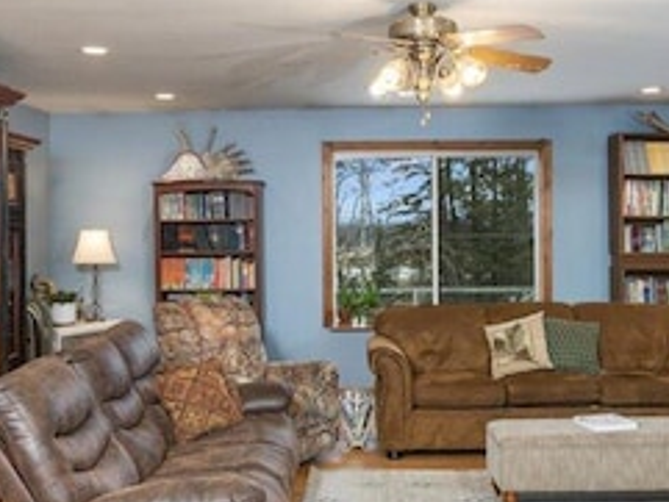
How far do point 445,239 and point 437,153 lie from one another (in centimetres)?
75

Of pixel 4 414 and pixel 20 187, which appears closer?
pixel 4 414

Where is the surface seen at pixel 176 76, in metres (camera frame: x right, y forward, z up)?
(-1.04, 6.14, 1.15)

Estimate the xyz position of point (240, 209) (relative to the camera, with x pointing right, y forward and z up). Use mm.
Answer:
(-787, 7830, 354)

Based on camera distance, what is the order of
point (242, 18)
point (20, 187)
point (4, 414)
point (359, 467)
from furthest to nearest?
point (20, 187) > point (359, 467) > point (242, 18) > point (4, 414)

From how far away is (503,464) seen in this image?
473 centimetres

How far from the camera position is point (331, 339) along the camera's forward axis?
26.3ft

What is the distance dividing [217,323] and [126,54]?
1.73 m

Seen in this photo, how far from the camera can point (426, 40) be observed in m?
4.16

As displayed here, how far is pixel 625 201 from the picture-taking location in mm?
7664

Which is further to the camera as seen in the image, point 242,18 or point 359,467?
point 359,467

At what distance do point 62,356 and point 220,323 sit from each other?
206cm

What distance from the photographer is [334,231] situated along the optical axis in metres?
8.05

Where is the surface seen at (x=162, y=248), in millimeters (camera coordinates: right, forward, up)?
(-1426, 7805, 30)

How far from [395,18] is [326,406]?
257 centimetres

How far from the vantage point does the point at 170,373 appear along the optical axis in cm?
485

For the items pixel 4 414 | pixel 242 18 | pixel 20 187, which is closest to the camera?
pixel 4 414

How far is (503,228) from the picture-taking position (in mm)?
8113

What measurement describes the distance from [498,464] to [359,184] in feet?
12.4

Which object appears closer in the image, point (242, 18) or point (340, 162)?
point (242, 18)

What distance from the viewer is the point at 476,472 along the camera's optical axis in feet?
18.2

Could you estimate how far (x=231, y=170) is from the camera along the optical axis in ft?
25.6

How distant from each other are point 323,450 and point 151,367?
5.15 ft
